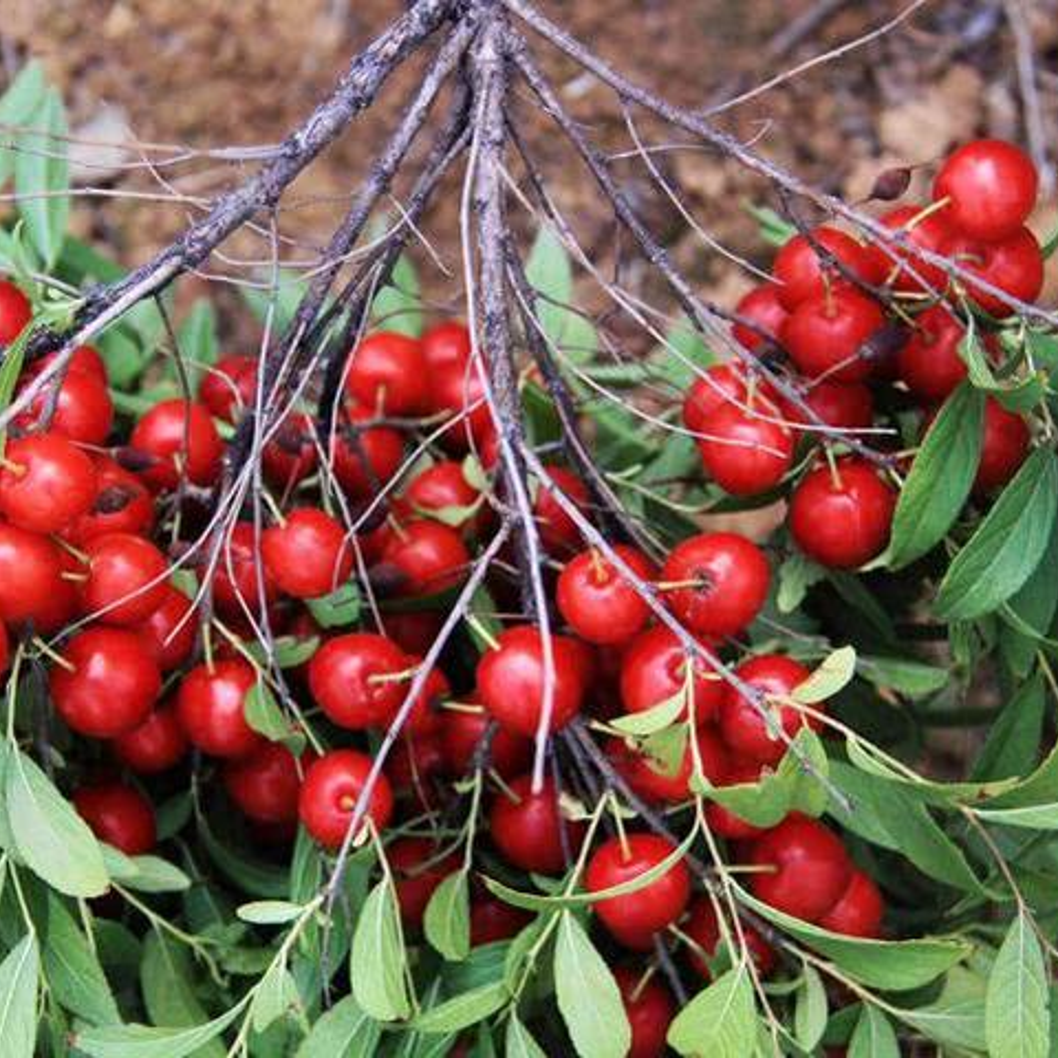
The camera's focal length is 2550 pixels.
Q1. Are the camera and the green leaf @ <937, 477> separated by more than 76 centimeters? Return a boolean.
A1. false

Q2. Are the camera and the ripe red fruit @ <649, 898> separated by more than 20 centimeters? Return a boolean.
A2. true

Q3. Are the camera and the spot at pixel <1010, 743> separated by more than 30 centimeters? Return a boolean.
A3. true

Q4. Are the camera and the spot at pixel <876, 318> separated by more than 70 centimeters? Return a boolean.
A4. false

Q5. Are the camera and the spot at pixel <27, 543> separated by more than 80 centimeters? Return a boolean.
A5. false

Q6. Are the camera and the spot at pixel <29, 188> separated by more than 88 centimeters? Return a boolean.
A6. false

